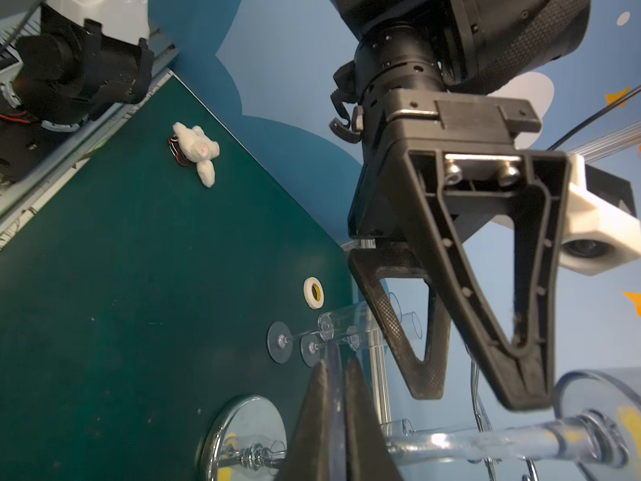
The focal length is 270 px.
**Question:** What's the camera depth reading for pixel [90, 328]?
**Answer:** ~31.0 centimetres

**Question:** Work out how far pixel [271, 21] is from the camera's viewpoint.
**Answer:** ~51.1 centimetres

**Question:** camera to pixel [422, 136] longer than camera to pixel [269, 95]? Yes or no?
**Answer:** No

